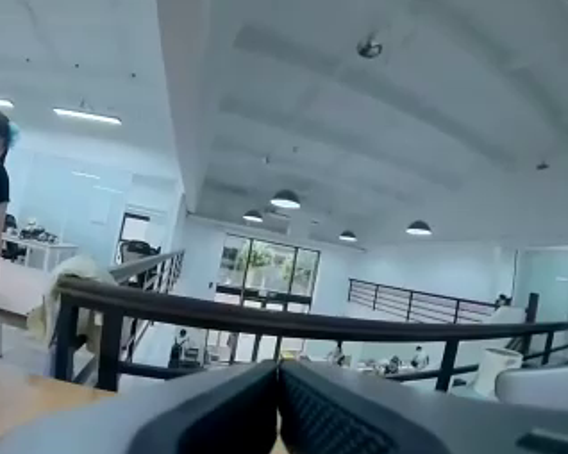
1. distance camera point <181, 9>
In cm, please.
98
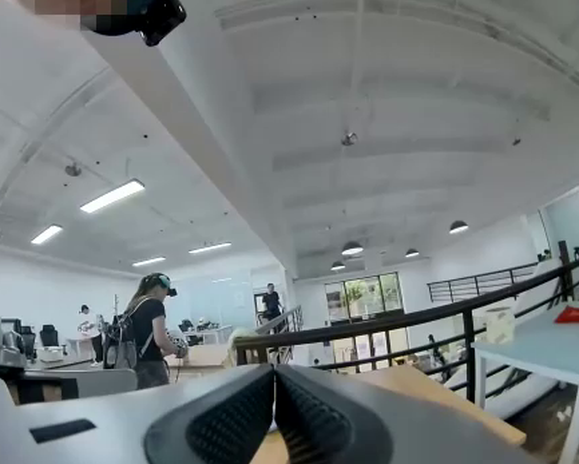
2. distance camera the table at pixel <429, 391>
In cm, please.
56
